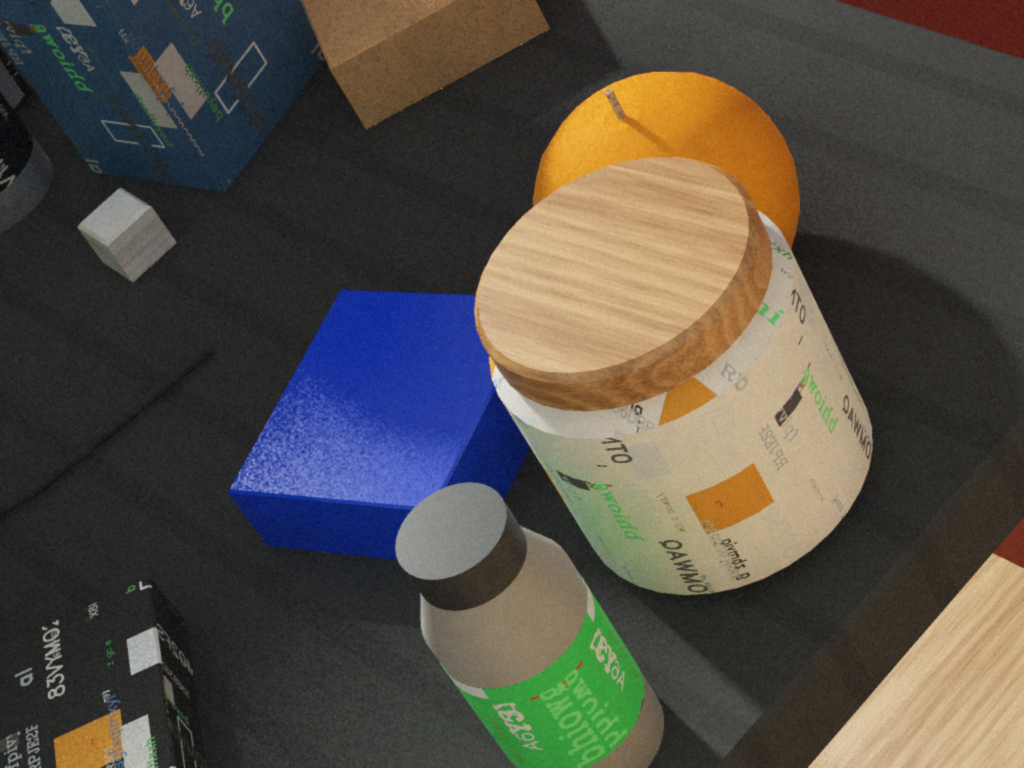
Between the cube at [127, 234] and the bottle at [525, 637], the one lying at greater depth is the cube.
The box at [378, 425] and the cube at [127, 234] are 17.6 cm apart.
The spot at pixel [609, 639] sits 67.6 cm from the camera.
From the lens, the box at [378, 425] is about 78.4 cm away.
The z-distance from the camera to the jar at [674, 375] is 66.5 cm.
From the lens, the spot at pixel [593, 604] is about 67.1 cm away.
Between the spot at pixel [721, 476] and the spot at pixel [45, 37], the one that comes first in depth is the spot at pixel [721, 476].
